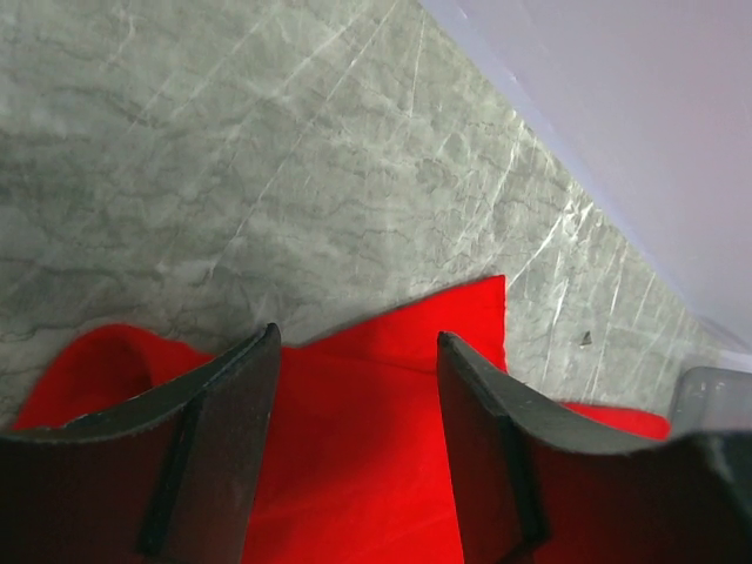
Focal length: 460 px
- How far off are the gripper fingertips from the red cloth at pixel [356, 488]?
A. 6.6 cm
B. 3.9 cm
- A
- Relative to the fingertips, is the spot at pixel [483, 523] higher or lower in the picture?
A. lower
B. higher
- A
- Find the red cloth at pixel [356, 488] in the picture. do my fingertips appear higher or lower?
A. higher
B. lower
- A
